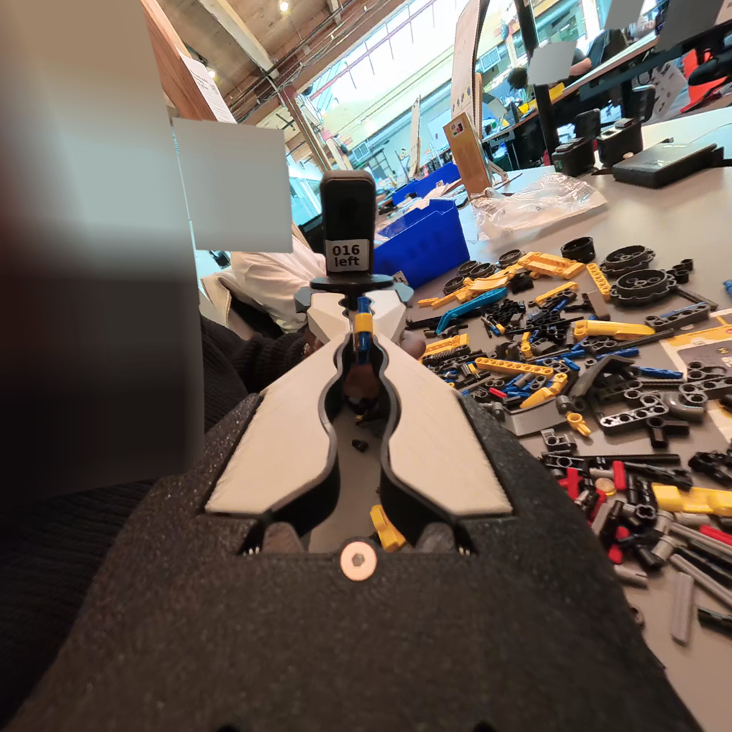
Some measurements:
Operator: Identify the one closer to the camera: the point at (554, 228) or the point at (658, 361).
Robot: The point at (658, 361).
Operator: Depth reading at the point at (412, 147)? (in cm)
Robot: ~217.0 cm.
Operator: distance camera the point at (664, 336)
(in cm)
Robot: ~21.0 cm.
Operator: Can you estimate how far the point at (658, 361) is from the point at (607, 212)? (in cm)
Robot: ~31.9 cm.
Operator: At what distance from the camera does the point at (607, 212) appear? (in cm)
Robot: ~40.9 cm.
